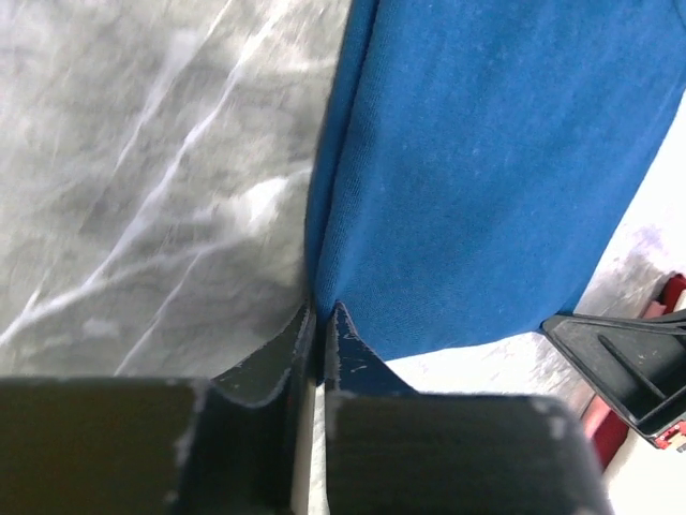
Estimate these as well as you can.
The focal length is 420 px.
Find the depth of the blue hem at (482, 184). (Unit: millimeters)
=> Roughly 175 millimeters.
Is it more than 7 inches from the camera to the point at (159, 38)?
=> No.
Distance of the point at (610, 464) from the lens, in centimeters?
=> Maybe 45 centimeters.
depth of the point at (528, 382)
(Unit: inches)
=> Somewhere near 13 inches.
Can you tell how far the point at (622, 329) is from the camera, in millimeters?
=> Somewhere near 261 millimeters.
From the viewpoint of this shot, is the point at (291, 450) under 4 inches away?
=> Yes.
